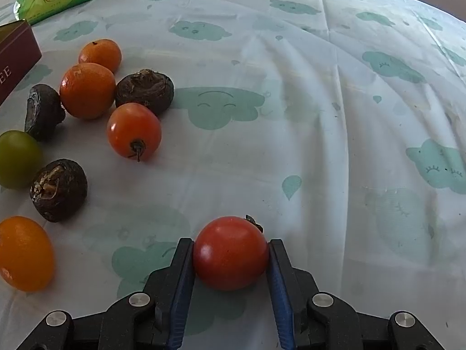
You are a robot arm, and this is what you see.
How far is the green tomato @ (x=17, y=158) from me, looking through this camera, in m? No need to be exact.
0.13 m
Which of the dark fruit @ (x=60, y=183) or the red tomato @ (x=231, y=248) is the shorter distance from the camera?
the red tomato
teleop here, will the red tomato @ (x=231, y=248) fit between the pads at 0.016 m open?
no
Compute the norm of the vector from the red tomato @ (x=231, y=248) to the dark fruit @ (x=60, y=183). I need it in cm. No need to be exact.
10 cm
